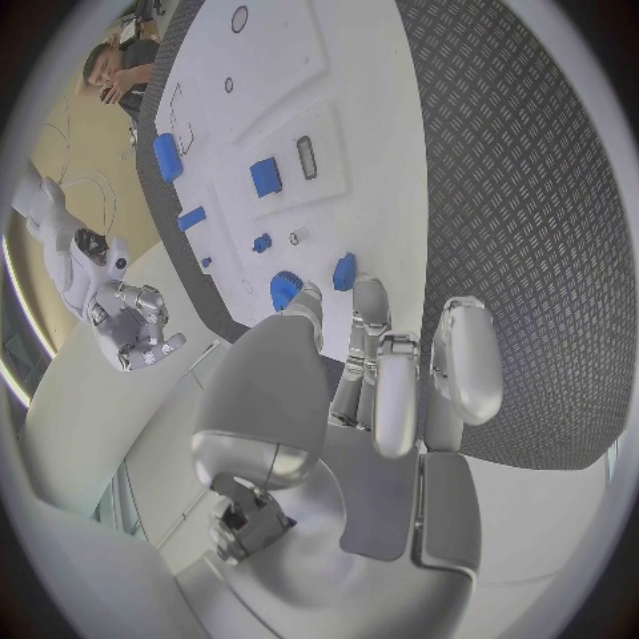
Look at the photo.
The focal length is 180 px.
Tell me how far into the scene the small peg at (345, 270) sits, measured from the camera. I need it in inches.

5.2 inches

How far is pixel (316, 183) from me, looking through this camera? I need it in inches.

4.4 inches

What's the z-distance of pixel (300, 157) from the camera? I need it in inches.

4.2 inches

